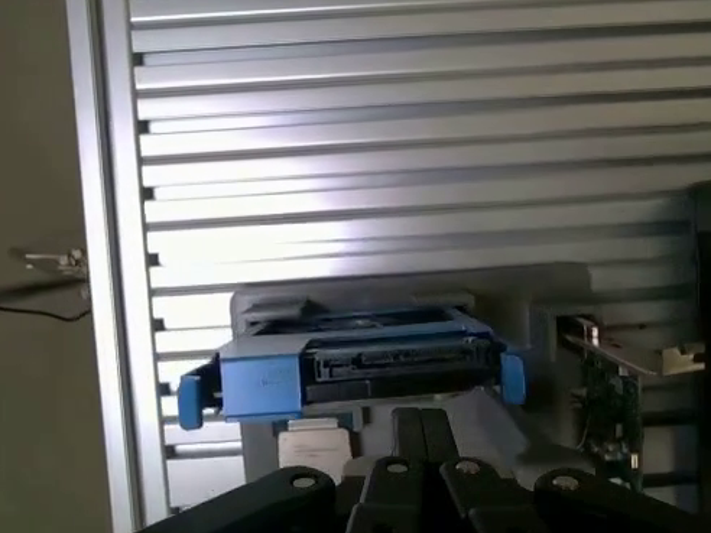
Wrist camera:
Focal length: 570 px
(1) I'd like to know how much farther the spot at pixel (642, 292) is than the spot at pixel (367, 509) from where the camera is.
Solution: 25.3 cm
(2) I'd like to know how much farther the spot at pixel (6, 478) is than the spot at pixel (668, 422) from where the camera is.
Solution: 91.0 cm
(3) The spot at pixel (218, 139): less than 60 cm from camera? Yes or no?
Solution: Yes
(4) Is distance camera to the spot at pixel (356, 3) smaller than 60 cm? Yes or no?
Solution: Yes
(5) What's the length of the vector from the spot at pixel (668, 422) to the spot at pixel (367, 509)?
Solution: 32.9 cm
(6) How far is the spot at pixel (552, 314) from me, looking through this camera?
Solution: 30.4 cm
